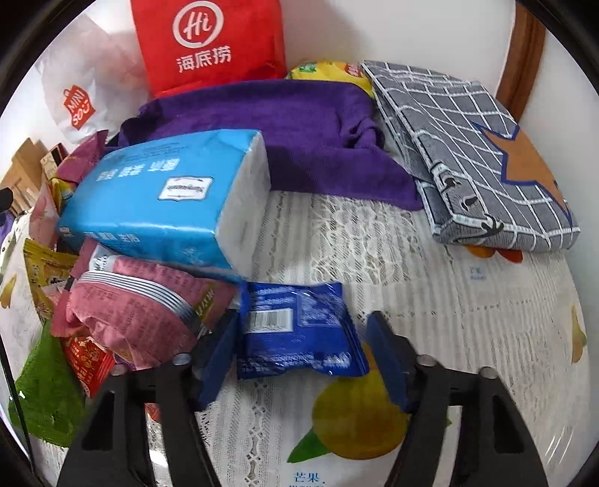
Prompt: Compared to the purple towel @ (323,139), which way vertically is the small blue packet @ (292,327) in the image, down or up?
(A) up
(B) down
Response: B

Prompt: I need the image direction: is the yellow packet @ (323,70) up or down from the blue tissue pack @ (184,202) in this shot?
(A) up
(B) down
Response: A

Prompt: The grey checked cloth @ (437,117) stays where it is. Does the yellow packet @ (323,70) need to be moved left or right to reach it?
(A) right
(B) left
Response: A

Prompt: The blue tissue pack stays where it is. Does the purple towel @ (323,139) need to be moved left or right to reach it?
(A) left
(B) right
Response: A

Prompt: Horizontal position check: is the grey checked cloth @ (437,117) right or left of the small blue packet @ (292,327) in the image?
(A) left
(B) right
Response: B

